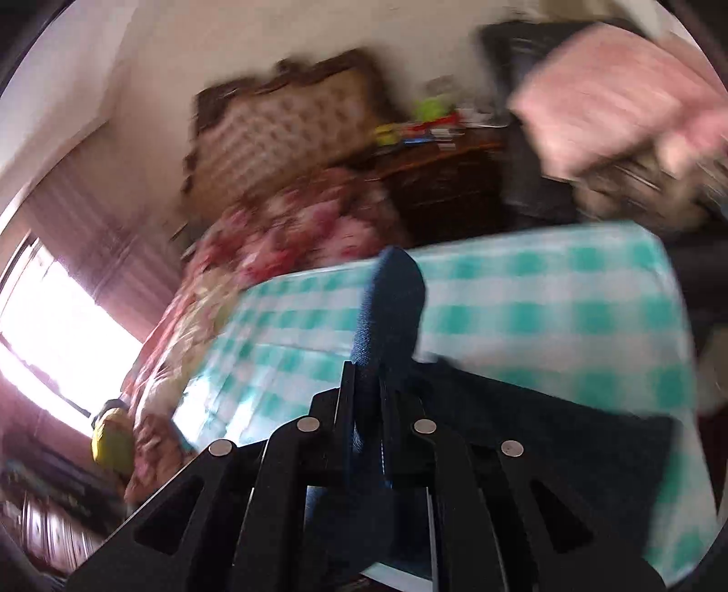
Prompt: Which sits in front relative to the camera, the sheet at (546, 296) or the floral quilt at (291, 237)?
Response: The sheet.

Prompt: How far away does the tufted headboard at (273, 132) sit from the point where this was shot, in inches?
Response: 52.4 in.

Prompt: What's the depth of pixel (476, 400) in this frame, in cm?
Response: 29.0 cm.

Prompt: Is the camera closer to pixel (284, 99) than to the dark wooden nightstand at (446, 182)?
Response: No.

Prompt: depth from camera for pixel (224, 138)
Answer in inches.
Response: 56.0 in.

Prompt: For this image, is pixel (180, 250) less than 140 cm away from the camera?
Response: No.

